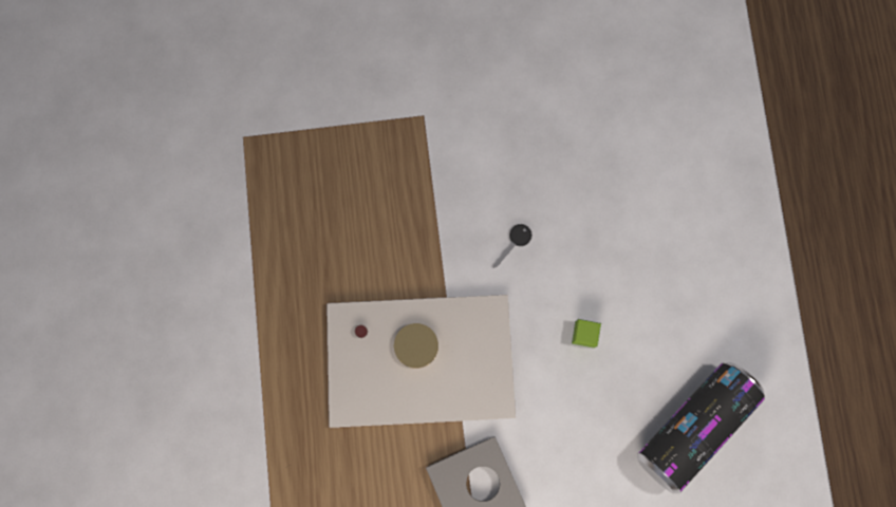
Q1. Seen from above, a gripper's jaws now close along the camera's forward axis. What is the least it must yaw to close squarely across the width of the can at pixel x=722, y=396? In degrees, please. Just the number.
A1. 45

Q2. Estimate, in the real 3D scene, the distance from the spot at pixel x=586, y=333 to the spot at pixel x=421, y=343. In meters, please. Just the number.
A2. 0.17

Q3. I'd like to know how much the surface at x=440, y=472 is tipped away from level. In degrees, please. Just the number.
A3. 0

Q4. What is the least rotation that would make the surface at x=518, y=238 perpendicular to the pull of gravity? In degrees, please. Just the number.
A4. 1

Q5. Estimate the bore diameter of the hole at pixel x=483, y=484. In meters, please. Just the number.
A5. 0.03

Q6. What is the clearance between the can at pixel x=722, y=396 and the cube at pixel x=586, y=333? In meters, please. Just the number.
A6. 0.10

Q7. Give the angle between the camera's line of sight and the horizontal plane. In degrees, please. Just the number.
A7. 78

